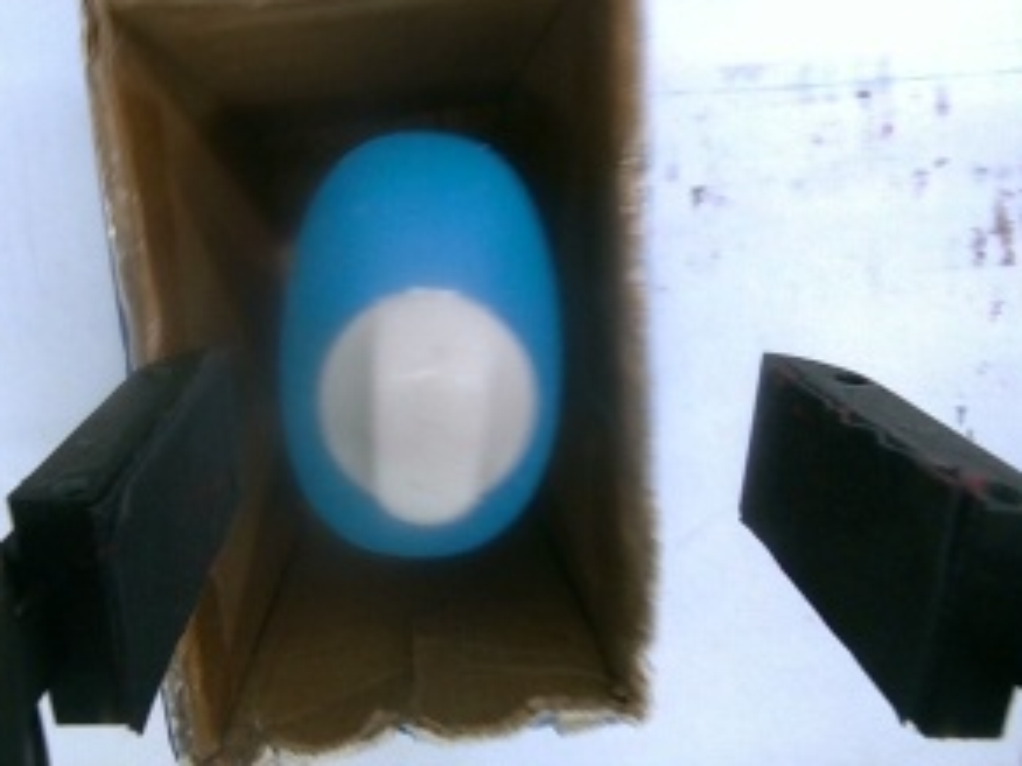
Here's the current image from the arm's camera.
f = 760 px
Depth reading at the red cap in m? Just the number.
no red cap in this image
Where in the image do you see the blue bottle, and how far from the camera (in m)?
425,257, 0.147 m
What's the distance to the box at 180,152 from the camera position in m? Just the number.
0.179
